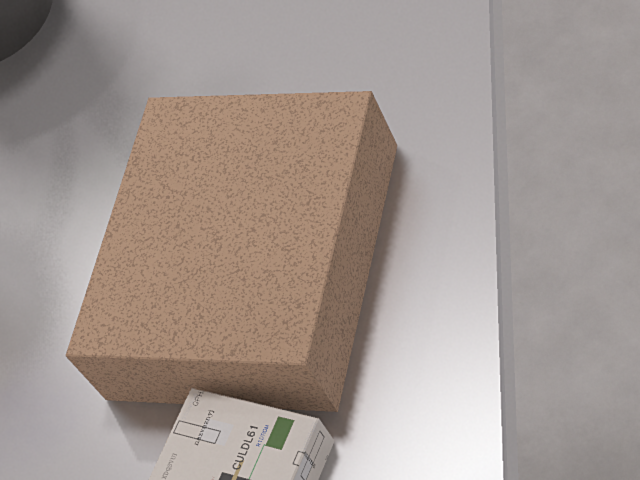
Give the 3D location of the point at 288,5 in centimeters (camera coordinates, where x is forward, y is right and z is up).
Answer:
(101.4, -2.0, 14.7)

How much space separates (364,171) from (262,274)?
0.279 feet

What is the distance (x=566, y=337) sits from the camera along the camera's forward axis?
5.930 feet

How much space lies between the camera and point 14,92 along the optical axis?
41.37 inches

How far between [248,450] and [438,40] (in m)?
0.29

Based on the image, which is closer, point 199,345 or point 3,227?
point 199,345

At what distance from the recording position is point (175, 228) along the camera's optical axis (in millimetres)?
874

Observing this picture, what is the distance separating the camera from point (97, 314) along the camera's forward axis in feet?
2.82

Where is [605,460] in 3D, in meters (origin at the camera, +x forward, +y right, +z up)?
(1.712, 0.302, -0.233)

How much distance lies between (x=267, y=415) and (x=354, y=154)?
0.15 meters

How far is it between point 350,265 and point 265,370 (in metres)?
0.08

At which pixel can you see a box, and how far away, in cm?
(238, 250), 85.2 cm

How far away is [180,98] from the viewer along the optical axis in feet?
3.04

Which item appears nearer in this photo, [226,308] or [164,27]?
[226,308]

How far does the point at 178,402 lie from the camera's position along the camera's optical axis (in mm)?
873

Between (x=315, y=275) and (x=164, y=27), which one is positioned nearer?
(x=315, y=275)

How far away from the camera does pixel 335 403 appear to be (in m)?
0.84

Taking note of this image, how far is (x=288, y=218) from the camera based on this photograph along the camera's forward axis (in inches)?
33.59
